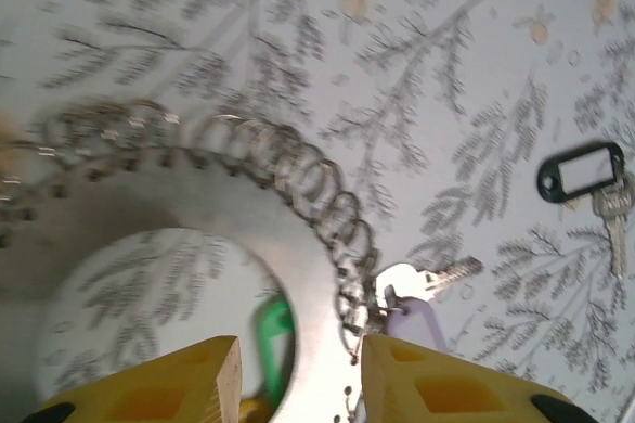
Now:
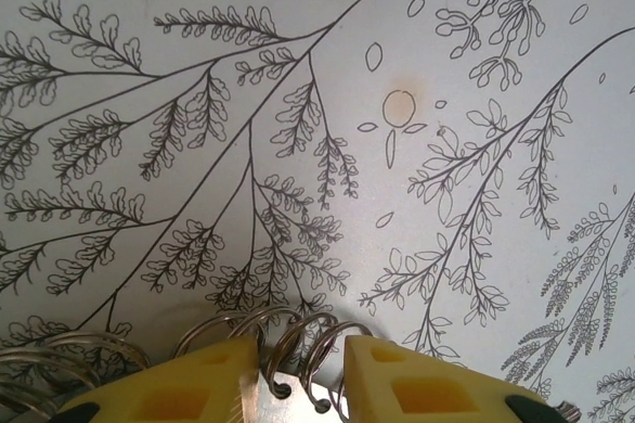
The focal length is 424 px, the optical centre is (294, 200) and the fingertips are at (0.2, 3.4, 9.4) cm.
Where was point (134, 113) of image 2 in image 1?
out of view
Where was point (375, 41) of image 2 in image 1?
out of view
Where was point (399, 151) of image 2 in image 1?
[351, 34]
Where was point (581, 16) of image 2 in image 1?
out of view
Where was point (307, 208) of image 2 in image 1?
[288, 60]
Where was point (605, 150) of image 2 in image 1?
[498, 63]
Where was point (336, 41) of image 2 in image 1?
out of view
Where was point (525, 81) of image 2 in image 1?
[439, 5]
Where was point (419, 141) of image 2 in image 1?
[365, 30]
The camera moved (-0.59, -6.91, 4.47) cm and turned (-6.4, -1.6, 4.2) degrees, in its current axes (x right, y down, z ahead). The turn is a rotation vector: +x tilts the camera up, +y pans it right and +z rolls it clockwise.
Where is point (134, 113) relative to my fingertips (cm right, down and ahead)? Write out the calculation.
Same point in image 1: out of view, so can't triangulate
Depth ≈ 8.8 cm
Right of the camera = (x - centre x) * depth / focal length = (134 - 294) * 8.8 / 424 = -3.3 cm
Down from the camera = (y - centre y) * depth / focal length = (113 - 200) * 8.8 / 424 = -1.8 cm
Offset = (right, down, depth) - fingertips = (-3.3, -1.8, 8.8) - (0.2, 3.4, 9.4) = (-3.5, -5.2, -0.6) cm
Is that point where the fingertips would close? no
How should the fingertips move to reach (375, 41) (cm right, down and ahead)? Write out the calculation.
Same point in image 1: out of view, so can't triangulate
Depth ≈ 9.9 cm
Right of the camera = (x - centre x) * depth / focal length = (375 - 294) * 9.9 / 424 = 1.9 cm
Down from the camera = (y - centre y) * depth / focal length = (41 - 200) * 9.9 / 424 = -3.7 cm
Offset = (right, down, depth) - fingertips = (1.9, -3.7, 9.9) - (0.2, 3.4, 9.4) = (1.7, -7.1, 0.5) cm
Is that point where the fingertips would close? no
